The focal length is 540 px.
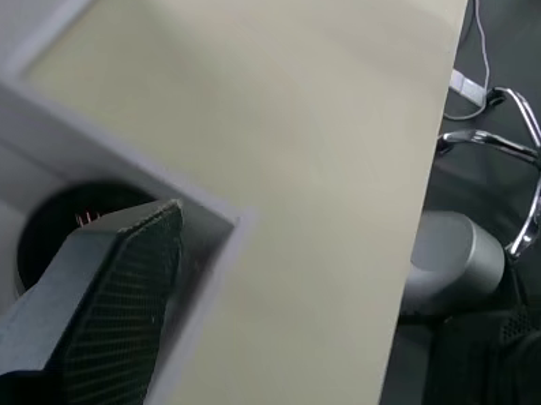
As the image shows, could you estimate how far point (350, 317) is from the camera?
262 millimetres

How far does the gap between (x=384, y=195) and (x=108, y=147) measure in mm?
164

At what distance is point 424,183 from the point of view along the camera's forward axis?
0.316 meters

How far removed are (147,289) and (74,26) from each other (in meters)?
0.228

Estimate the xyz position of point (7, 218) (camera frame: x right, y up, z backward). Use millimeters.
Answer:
(-104, -6, -222)

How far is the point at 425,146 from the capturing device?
1.083 ft

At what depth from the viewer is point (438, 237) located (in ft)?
1.494

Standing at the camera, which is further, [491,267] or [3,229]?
[491,267]

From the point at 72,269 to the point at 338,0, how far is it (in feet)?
1.106

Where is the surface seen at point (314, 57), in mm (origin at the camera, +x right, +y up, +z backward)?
(27, 90, -331)

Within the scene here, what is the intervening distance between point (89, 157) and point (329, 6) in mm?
228

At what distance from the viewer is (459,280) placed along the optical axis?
0.405 meters

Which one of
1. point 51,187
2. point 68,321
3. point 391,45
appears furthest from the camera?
point 391,45

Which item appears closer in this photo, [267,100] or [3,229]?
[3,229]

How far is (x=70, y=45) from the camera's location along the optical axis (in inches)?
10.73

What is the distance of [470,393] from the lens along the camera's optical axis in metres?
0.330

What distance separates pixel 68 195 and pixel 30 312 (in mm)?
132

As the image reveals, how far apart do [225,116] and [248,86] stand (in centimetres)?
2.7

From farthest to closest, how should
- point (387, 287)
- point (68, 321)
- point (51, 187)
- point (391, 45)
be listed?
point (391, 45) → point (387, 287) → point (51, 187) → point (68, 321)

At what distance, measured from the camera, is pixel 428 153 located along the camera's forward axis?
0.329 meters

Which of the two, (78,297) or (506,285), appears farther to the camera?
(506,285)

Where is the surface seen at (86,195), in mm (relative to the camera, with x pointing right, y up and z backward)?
(-64, 3, -193)

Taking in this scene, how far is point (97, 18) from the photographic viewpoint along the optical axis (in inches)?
11.29
